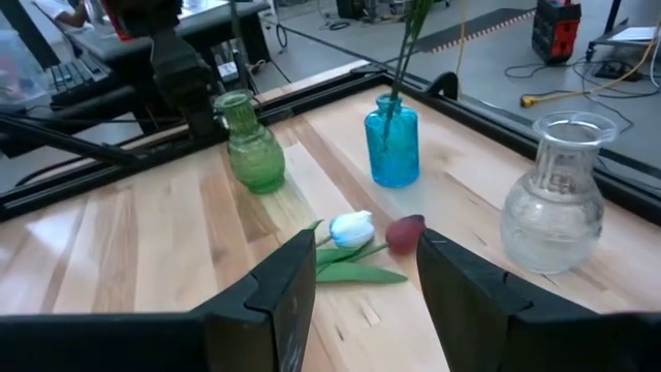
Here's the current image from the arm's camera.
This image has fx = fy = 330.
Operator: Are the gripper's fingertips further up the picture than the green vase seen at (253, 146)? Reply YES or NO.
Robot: NO.
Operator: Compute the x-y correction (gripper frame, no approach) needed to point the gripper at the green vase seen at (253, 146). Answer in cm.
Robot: Aligning the claw with the green vase seen at (253, 146) in the gripper's frame takes 11.6cm to the left and 4.3cm down.
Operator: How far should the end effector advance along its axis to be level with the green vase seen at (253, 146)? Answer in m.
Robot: Looks like 0.319m.
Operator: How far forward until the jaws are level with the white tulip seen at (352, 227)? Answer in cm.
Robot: Approx. 20.7cm.
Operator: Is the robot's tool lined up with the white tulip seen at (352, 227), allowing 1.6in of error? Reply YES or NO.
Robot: NO.
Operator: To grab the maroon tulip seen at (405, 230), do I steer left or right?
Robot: My answer: right.
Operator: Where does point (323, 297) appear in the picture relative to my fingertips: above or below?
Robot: Point (323, 297) appears below the fingertips in the picture.
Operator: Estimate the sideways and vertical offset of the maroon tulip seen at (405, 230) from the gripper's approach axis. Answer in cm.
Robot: The gripper should go 5.8cm to the right and 10.0cm down.
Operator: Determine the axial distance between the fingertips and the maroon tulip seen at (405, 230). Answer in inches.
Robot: About 7.8in, forward only.
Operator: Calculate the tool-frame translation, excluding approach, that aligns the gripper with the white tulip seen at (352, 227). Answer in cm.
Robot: Aligning the claw with the white tulip seen at (352, 227) in the gripper's own frame takes 0.6cm to the right and 10.0cm down.
